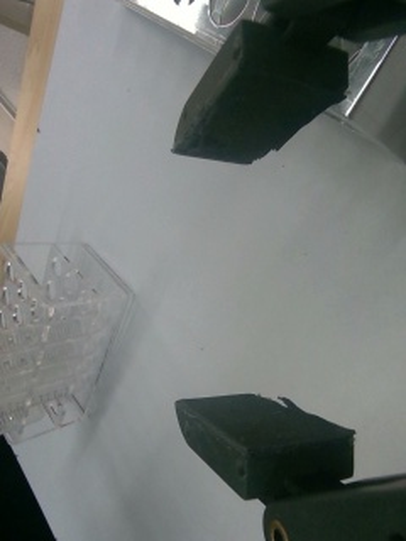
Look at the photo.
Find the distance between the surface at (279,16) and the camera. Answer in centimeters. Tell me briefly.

Close to 7.1 centimetres.

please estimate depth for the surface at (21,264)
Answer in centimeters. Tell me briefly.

About 26.7 centimetres.

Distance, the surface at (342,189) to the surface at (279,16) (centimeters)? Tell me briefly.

approx 12.6 centimetres

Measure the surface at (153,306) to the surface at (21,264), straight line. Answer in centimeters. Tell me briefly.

roughly 10.0 centimetres

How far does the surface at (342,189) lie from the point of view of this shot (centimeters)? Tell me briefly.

18.5 centimetres, roughly.

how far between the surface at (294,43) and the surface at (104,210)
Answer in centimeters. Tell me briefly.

Around 26.1 centimetres, point to point.

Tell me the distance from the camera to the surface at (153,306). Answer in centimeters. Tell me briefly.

28.1 centimetres from the camera.

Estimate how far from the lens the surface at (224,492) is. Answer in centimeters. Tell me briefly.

Roughly 24.2 centimetres from the viewpoint.

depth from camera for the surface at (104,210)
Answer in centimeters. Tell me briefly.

About 31.5 centimetres.

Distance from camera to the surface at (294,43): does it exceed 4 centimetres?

Yes.

